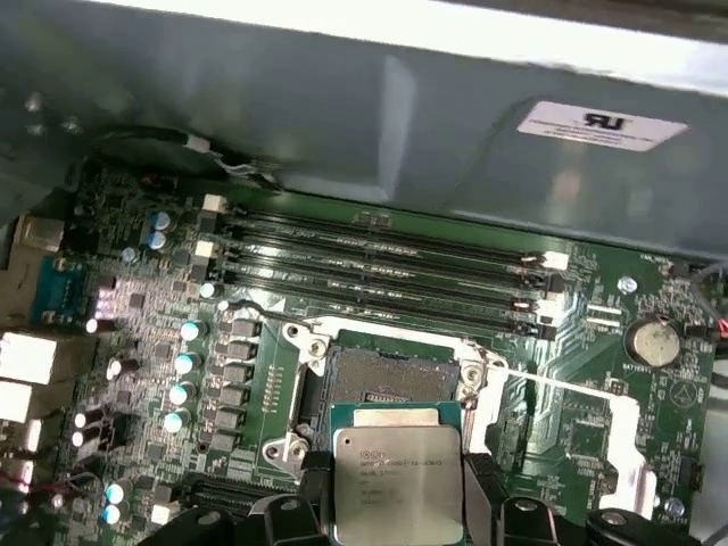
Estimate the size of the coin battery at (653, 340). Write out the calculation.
Physical size ≈ 2.1 cm
Opposite edges: (642, 363), (664, 319)
Apparent size = √((664 - 642)² + (363 - 319)²) = 49 px
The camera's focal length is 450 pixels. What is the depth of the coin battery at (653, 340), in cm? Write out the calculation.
Depth = focal length × physical size / apparent size = 450 × 2.1 / 49 = 19.3 cm
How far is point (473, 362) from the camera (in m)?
0.198
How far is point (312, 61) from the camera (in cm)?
9.3
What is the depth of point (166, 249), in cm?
20.9
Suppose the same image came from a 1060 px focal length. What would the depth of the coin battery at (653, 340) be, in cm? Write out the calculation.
Depth = focal length × physical size / apparent size = 1060 × 2.1 / 49 = 45.4 cm
